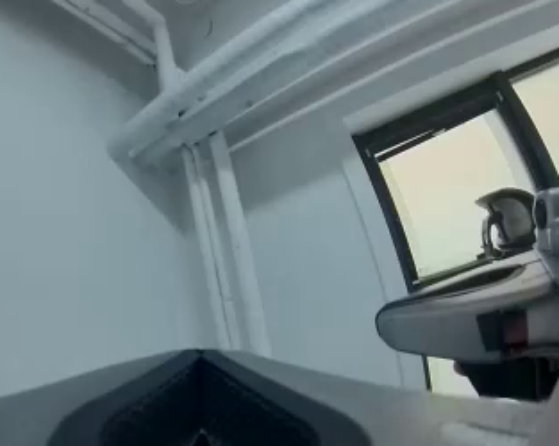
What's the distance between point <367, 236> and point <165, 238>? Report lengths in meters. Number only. 1.09
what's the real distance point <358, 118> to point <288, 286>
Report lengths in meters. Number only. 0.92
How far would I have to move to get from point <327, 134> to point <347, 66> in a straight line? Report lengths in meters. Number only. 0.36
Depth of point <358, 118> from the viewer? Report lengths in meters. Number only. 1.36
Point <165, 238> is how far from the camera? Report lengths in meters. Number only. 1.49
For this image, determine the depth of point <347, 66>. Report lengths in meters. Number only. 1.29
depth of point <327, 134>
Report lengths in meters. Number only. 1.38
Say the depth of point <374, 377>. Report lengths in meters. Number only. 1.16
